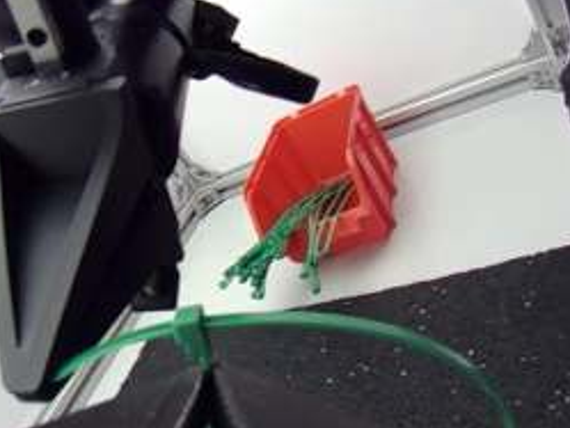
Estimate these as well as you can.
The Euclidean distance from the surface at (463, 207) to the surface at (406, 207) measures 8.5 cm.
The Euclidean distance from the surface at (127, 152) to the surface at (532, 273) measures 39.9 cm.
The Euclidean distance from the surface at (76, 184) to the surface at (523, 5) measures 71.8 cm.
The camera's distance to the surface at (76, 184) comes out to 13.5 cm.
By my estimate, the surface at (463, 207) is 57.5 cm from the camera.
